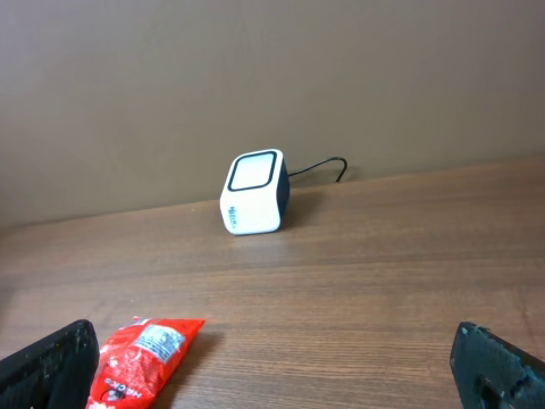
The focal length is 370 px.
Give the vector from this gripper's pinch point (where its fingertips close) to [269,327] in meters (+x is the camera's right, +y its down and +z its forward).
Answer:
(-0.003, 0.087, 0.270)

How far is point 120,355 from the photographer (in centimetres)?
32.8

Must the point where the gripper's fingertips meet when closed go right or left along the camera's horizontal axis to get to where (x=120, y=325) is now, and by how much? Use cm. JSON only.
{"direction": "left", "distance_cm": 18.0}

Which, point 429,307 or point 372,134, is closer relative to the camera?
point 429,307

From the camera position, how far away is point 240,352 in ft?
1.136

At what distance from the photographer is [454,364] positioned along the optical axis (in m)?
0.094

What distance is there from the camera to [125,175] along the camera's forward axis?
751 millimetres

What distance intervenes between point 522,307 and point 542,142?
33.8 centimetres

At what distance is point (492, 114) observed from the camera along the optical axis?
20.77 inches

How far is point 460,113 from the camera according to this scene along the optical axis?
1.764 ft

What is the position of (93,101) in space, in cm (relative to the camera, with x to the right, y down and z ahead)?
(-33.4, -19.2, 68.6)

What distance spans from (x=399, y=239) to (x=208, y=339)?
0.245 m

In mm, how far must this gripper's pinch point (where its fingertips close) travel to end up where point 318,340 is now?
259

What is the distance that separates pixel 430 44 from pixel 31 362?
0.568m

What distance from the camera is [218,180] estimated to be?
701mm

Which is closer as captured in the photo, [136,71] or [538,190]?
[538,190]

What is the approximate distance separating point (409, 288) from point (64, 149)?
716 millimetres

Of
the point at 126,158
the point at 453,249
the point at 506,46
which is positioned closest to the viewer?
the point at 453,249

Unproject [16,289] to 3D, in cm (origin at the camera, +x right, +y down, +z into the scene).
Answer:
(-41.5, 13.7, 59.5)

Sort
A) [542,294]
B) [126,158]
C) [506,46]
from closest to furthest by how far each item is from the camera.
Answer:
[542,294], [506,46], [126,158]

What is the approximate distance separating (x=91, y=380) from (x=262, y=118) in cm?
56.0

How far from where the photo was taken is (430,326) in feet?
1.032

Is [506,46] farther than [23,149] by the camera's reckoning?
No

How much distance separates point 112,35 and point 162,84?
0.364 feet

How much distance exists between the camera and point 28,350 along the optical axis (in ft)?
0.243

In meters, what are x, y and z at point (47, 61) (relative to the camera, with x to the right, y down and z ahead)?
(-0.412, -0.261, 0.669)

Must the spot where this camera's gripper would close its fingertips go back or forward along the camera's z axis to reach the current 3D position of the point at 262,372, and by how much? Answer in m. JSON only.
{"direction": "forward", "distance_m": 0.225}
